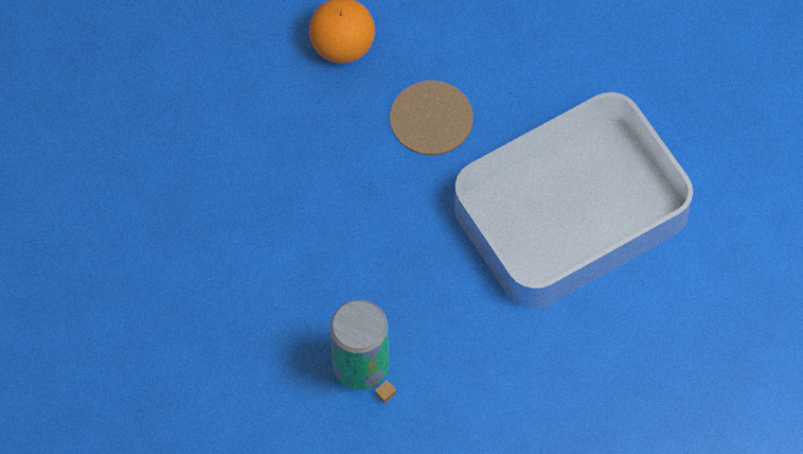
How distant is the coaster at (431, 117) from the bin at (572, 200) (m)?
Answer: 0.20 m
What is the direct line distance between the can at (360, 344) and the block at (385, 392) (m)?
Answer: 0.11 m
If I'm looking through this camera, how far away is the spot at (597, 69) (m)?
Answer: 3.13 m
